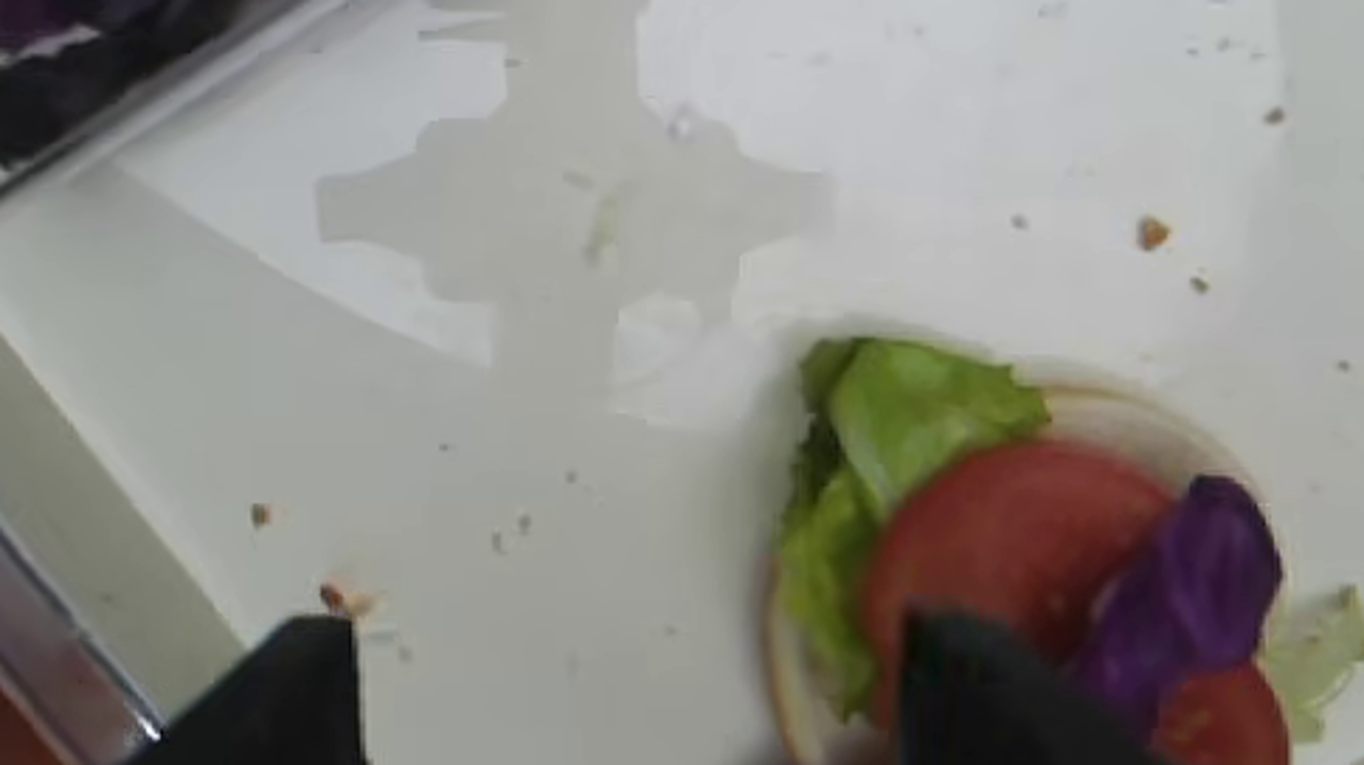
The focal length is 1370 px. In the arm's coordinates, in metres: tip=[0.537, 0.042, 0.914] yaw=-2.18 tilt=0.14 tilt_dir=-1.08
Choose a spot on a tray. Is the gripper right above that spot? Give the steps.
Tray: at (791, 71)
Going straight down, the gripper lands at: (574, 384)
Error right in the image ~ 0.037 m
Error up in the image ~ 0.052 m
Image right, in the arm's axes = (cos(yaw), sin(yaw)) = (cos(-2.18), sin(-2.18)) = (-0.572, -0.820)
Image up, in the arm's axes = (-sin(yaw), cos(yaw)) = (0.820, -0.572)
Move = error right * image right + error up * image up = 0.037 * (-0.572, -0.820) + 0.052 * (0.820, -0.572) = (0.021, -0.060) m
New position = tip + move = (0.537, 0.042) + (0.021, -0.060) = (0.558, -0.018) m
Distance to move = sqrt(0.021**2 + (-0.060)**2) = 0.064 m
Lined up (within 0.02 m)? 0.064 >= 0.02, so no
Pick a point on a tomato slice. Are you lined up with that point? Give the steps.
Tomato slice: at (1221, 732)
Going straight down, the gripper lands at: (574, 384)
Error right in the image ~ 0.107 m
Error up in the image ~ -0.056 m
Image right, in the arm's axes = (cos(yaw), sin(yaw)) = (cos(-2.18), sin(-2.18)) = (-0.572, -0.820)
Image up, in the arm's axes = (-sin(yaw), cos(yaw)) = (0.820, -0.572)
Move = error right * image right + error up * image up = 0.107 * (-0.572, -0.820) + (-0.056) * (0.820, -0.572) = (-0.107, -0.056) m
New position = tip + move = (0.537, 0.042) + (-0.107, -0.056) = (0.430, -0.014) m
Distance to move = sqrt((-0.107)**2 + (-0.056)**2) = 0.121 m
Lined up (within 0.02 m)? 0.121 >= 0.02, so no
